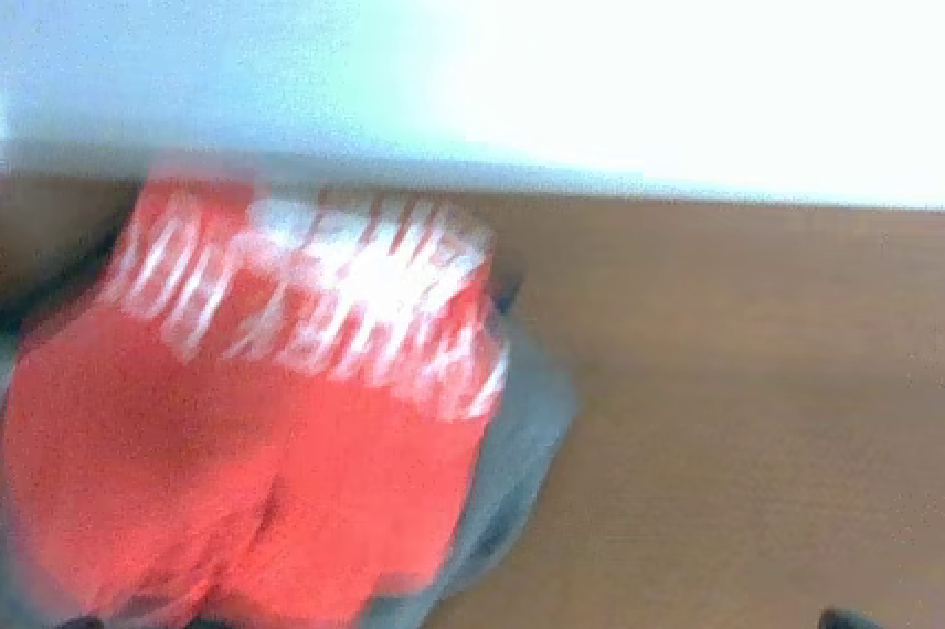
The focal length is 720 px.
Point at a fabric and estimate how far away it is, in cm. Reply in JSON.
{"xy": [252, 400], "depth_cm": 29.4}
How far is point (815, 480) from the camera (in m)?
0.41
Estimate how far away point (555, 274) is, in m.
0.48
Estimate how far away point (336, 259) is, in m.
0.34
